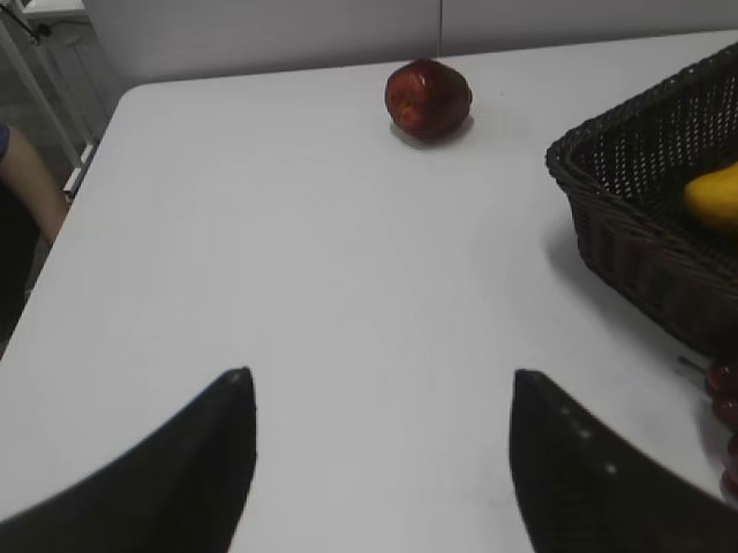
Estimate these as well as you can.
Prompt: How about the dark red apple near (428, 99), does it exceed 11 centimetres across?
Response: no

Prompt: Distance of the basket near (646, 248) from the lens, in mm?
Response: about 338 millimetres

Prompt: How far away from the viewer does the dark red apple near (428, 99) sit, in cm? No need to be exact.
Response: about 55 centimetres

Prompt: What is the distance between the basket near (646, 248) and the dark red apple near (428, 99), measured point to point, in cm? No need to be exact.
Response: about 28 centimetres

